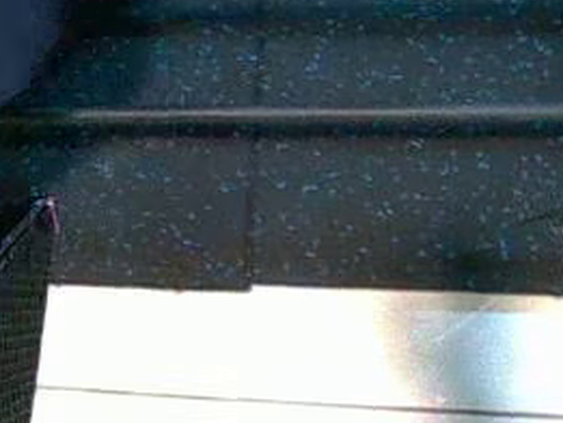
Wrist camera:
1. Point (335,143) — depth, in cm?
It's 73.5 cm away.
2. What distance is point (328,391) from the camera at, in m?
Close to 0.705 m.
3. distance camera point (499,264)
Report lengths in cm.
70.0 cm or so.
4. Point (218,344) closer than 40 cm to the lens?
no
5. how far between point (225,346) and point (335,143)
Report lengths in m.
Looks like 0.189 m.
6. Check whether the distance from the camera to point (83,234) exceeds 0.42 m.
yes
